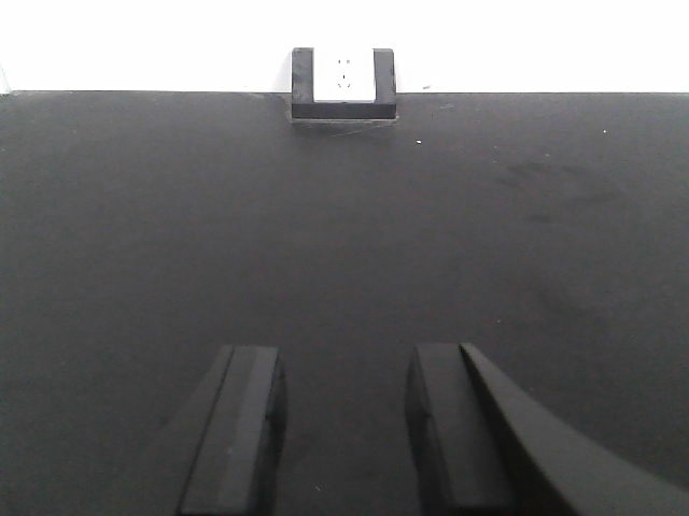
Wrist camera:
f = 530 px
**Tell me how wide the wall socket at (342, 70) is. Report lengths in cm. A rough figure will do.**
Best guess: 8 cm.

